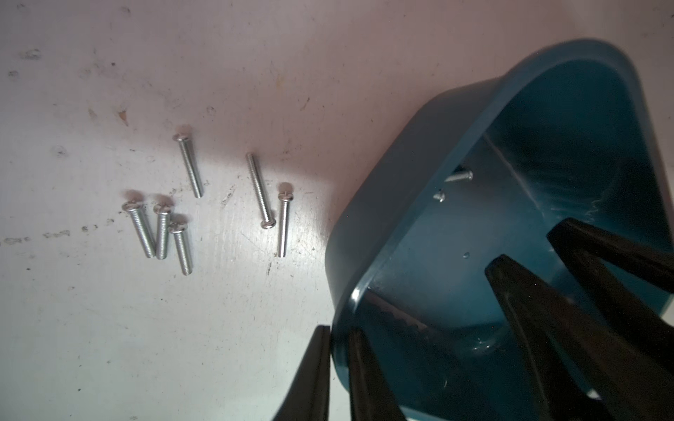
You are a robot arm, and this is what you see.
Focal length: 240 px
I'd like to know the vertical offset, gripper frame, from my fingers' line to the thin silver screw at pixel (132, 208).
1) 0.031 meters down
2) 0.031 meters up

2

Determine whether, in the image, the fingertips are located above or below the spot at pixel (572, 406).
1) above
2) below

1

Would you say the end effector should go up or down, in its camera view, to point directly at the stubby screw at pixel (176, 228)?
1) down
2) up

2

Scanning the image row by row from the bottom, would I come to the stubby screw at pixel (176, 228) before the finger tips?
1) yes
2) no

2

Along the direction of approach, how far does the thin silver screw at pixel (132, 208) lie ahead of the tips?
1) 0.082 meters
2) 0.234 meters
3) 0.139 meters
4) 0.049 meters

4

